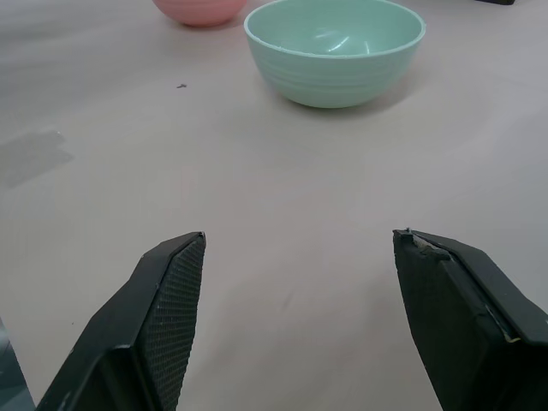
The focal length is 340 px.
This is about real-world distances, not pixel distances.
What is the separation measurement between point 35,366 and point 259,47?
21.3 centimetres

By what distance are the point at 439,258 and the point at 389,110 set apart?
215 mm

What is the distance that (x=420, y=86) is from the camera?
28.8cm

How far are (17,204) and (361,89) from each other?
0.777ft

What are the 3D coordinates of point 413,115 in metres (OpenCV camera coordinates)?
(0.112, -0.070, 0.259)

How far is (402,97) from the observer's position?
27.7 cm

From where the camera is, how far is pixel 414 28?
0.25 m

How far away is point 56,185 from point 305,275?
18.0cm

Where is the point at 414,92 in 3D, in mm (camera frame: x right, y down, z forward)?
(122, -96, 282)

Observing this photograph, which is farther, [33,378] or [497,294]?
[33,378]

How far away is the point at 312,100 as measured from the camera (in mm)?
235

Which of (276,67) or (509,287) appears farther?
(276,67)

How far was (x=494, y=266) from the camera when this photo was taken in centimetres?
7.0

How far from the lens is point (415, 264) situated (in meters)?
0.09

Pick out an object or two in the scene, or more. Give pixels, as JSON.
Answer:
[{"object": "green bowl", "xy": [334, 50]}]

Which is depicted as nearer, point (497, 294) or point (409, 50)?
point (497, 294)

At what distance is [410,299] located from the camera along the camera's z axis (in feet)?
0.29

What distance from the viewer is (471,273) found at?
69 millimetres
